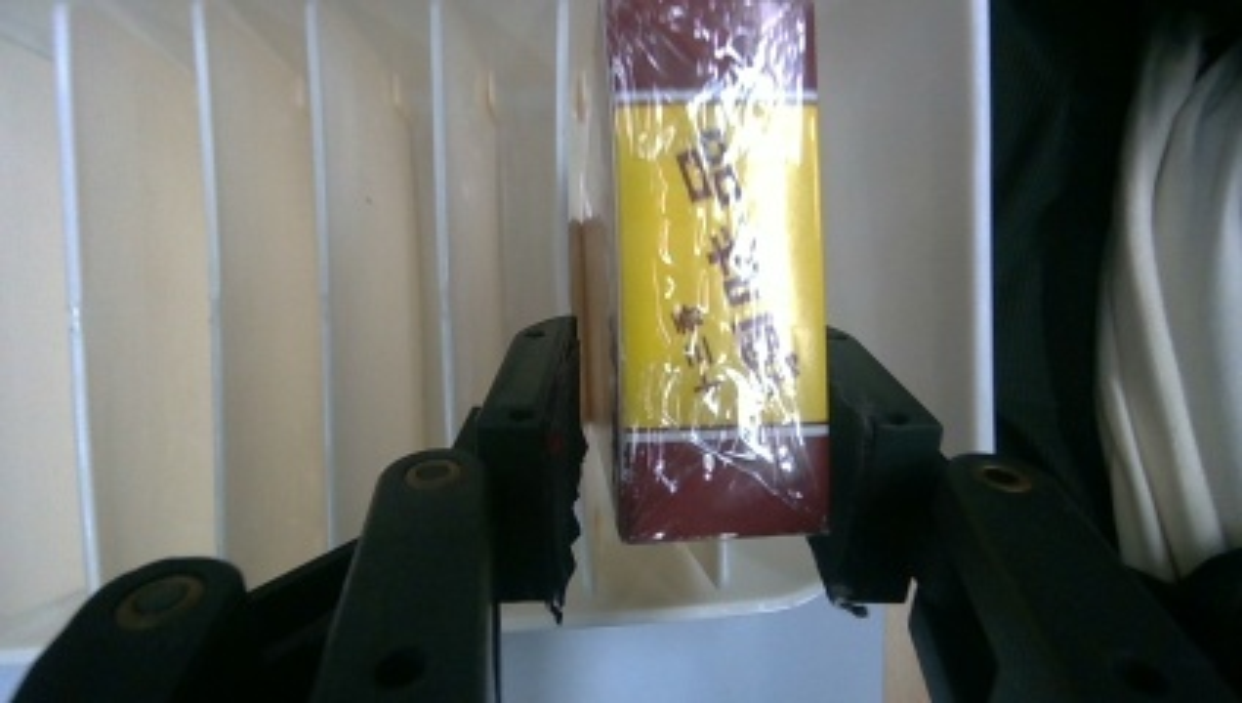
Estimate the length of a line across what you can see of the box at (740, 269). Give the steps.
Actual size ≈ 2.4 cm
Edge pixels: (620, 272), (825, 267)
Apparent size = √((825 − 620)² + (272 − 267)²) = 205 px
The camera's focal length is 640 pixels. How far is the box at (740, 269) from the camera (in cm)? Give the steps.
Distance = focal length × actual size ÷ apparent size = 640 × 2.4 ÷ 205 = 7.5 cm
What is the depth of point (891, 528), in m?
0.077
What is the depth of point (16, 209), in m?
0.174
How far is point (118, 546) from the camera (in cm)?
13.3
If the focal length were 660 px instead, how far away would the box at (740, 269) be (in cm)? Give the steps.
Distance = focal length × actual size ÷ apparent size = 660 × 2.4 ÷ 205 = 7.7 cm
